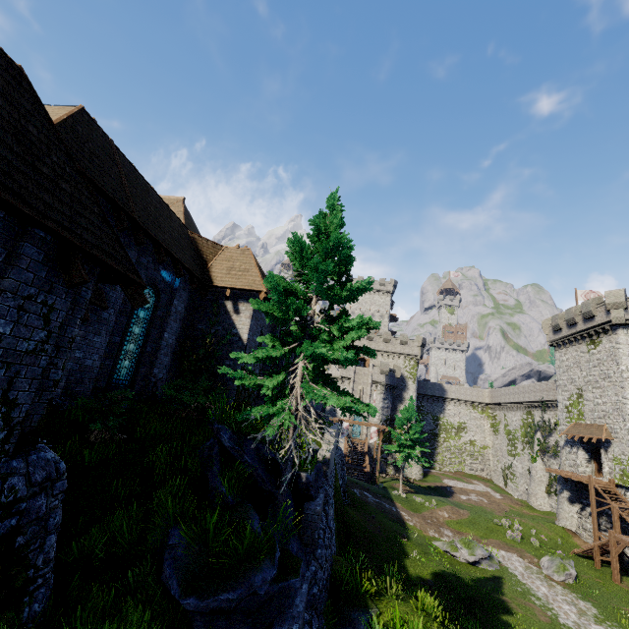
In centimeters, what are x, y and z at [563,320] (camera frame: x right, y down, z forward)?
(2867, 74, 3619)

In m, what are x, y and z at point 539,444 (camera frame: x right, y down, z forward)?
(30.84, 17.88, 43.19)

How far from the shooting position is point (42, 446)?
543 centimetres

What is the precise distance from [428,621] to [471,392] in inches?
2319

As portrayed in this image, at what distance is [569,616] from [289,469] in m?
21.4

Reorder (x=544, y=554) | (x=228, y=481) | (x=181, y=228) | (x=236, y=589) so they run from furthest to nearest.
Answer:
(x=544, y=554)
(x=181, y=228)
(x=228, y=481)
(x=236, y=589)

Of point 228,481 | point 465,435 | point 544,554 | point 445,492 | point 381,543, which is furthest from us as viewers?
point 465,435

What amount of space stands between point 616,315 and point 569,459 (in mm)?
15964

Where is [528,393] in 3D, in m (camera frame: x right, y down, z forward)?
(31.99, 11.84, 47.06)

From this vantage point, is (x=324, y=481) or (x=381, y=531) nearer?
(x=324, y=481)

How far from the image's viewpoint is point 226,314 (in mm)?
15375

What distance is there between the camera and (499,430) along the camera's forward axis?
55406 mm

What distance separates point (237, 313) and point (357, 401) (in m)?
8.75

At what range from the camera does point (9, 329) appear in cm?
441

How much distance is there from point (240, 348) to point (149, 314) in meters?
4.17

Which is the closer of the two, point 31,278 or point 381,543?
point 31,278

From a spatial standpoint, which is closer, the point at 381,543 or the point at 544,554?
the point at 381,543

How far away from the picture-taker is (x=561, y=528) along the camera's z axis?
31594 mm

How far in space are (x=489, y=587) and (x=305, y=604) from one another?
18976 millimetres

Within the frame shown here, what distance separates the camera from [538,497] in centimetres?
4128

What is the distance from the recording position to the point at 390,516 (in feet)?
89.8

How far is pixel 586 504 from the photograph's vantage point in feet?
102

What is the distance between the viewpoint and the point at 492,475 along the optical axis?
56031 millimetres
